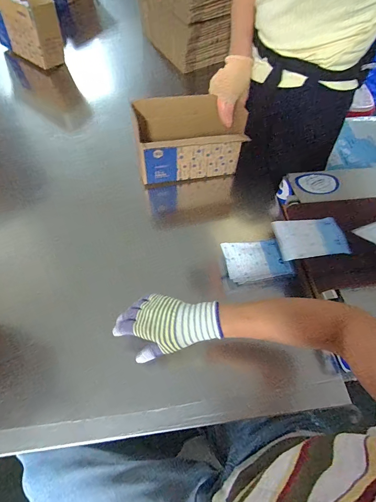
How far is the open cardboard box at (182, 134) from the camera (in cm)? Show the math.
Endpoints: (136, 138), (248, 139)
Actual size ~ 27.4 cm
Apparent size = sqrt((248 - 136)**2 + (139 - 138)**2) = 112 px
Focal length ~ 300 px
Distance = focal length * actual size / apparent size = 300 * 27.4 / 112 = 73.4 cm
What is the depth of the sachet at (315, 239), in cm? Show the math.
Endpoints: (277, 242), (344, 234)
Actual size ~ 13.4 cm
Apparent size = sqrt((344 - 277)**2 + (242 - 234)**2) = 67 px
Distance = focal length * actual size / apparent size = 300 * 13.4 / 67 = 60.0 cm
